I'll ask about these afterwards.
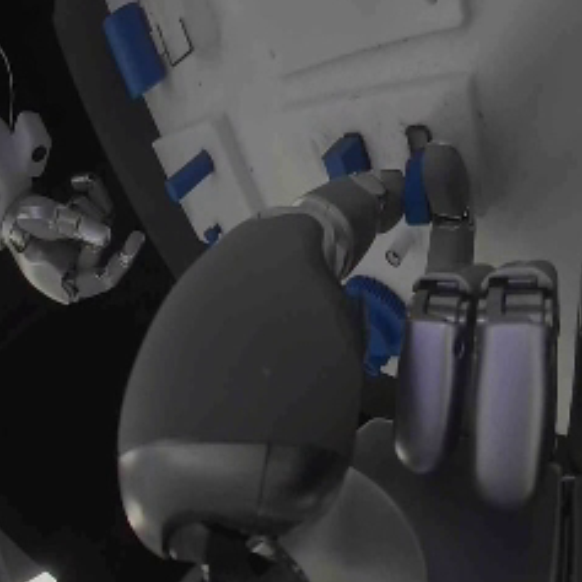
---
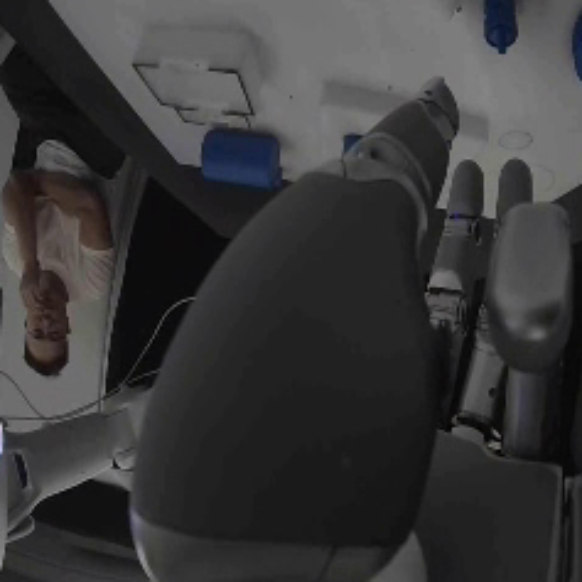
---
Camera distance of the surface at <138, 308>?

Its depth is about 1.967 meters.

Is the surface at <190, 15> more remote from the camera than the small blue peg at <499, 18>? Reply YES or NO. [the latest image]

YES

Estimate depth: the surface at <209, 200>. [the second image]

Around 0.546 meters.

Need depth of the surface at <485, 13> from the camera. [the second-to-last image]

Approximately 0.086 meters.

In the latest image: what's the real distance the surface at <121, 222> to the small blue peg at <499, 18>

approx 2.084 meters

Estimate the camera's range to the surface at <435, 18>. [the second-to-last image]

It's about 0.093 meters away.

